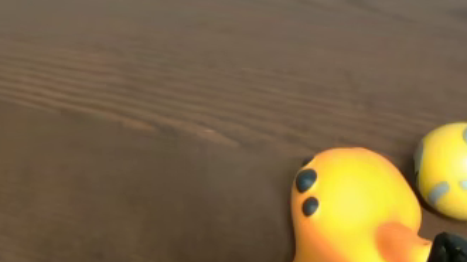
To spot the yellow ball at pixel (466,159) near the beginning of an edge-to-edge sweep of the photo, should the sweep begin at the right or left edge?
right
Which side, right or left, should the arm veer to avoid clipping the yellow ball at pixel (466,159)?
left
